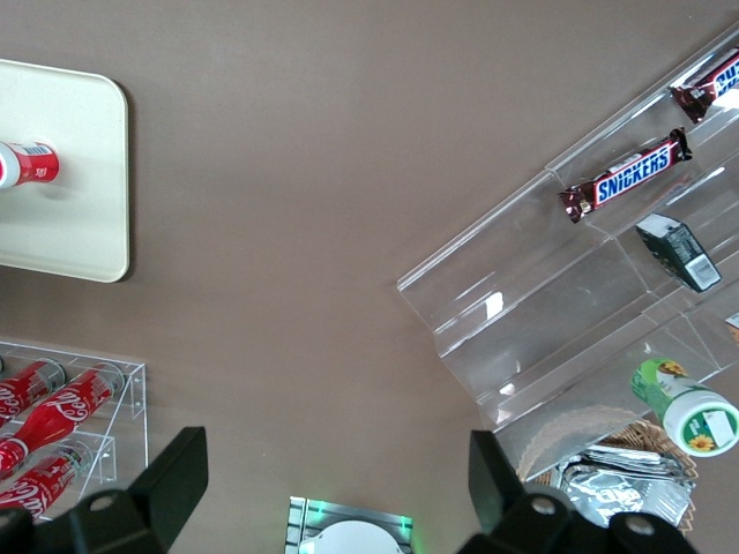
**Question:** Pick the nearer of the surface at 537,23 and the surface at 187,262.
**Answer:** surface at 537,23

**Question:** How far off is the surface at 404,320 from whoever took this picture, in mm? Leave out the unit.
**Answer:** 611

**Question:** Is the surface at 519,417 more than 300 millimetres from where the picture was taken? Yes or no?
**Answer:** Yes

